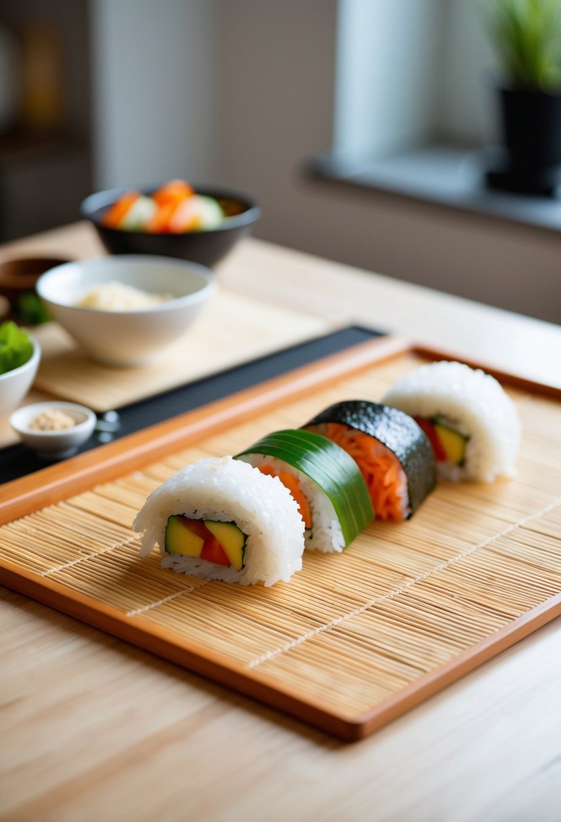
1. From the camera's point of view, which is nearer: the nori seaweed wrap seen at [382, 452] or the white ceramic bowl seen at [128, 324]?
nori seaweed wrap
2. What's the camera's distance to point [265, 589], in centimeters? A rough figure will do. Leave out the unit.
73
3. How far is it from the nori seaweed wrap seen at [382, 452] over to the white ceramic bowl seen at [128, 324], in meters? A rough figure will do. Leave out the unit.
0.20
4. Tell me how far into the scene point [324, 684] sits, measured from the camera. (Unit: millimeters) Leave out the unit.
672
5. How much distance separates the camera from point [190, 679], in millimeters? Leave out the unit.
683
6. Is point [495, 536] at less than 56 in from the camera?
Yes.
